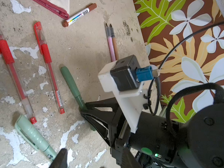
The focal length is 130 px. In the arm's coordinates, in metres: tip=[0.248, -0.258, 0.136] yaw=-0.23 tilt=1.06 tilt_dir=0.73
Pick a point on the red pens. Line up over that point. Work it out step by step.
Red pens: at (6, 50)
Going straight down, the gripper lands at: (30, 145)
Offset right in the picture ~ -0.052 m
Offset up in the picture ~ 0.111 m
Picture right, in the arm's axes = (cos(yaw), sin(yaw)) = (cos(-0.23), sin(-0.23)) = (0.974, -0.228)
Picture up, in the arm's axes = (-sin(yaw), cos(yaw)) = (0.228, 0.974)
Move = offset right * picture right + offset up * picture up = -0.052 * (0.974, -0.228) + 0.111 * (0.228, 0.974) = (-0.025, 0.120) m
Goal = tip + move = (0.248, -0.258) + (-0.025, 0.120) = (0.223, -0.138) m
Length of the move = sqrt((-0.025)**2 + 0.120**2) = 0.123 m
Lined up already (within 0.02 m)? 0.123 >= 0.02, so no
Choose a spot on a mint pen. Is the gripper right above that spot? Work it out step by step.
Mint pen: at (35, 138)
Going straight down, the gripper lands at: (30, 145)
Offset right in the picture ~ 0.002 m
Offset up in the picture ~ 0.009 m
Picture right, in the arm's axes = (cos(yaw), sin(yaw)) = (cos(-0.23), sin(-0.23)) = (0.974, -0.228)
Picture up, in the arm's axes = (-sin(yaw), cos(yaw)) = (0.228, 0.974)
Move = offset right * picture right + offset up * picture up = 0.002 * (0.974, -0.228) + 0.009 * (0.228, 0.974) = (0.004, 0.008) m
Goal = tip + move = (0.248, -0.258) + (0.004, 0.008) = (0.252, -0.250) m
Length of the move = sqrt(0.004**2 + 0.008**2) = 0.009 m
Lined up (within 0.02 m)? 0.009 < 0.02, so yes
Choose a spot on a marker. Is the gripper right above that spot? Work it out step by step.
Marker: at (79, 14)
Going straight down, the gripper lands at: (30, 145)
Offset right in the picture ~ 0.061 m
Offset up in the picture ~ 0.246 m
Picture right, in the arm's axes = (cos(yaw), sin(yaw)) = (cos(-0.23), sin(-0.23)) = (0.974, -0.228)
Picture up, in the arm's axes = (-sin(yaw), cos(yaw)) = (0.228, 0.974)
Move = offset right * picture right + offset up * picture up = 0.061 * (0.974, -0.228) + 0.246 * (0.228, 0.974) = (0.116, 0.226) m
Goal = tip + move = (0.248, -0.258) + (0.116, 0.226) = (0.364, -0.032) m
Length of the move = sqrt(0.116**2 + 0.226**2) = 0.254 m
Lined up (within 0.02 m)? 0.254 >= 0.02, so no
